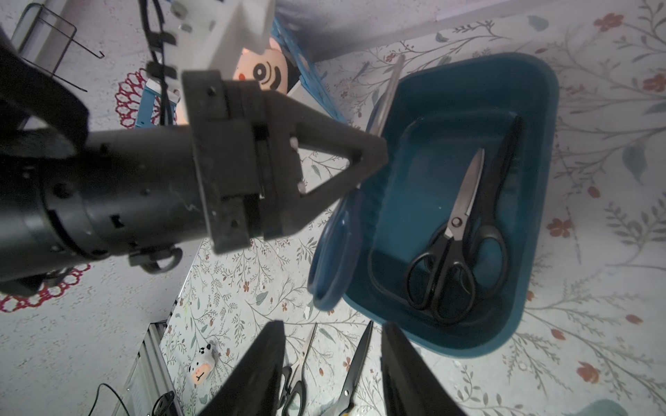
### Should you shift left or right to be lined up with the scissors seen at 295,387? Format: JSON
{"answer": "left"}

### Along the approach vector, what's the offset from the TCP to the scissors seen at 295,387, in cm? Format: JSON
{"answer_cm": 10.7}

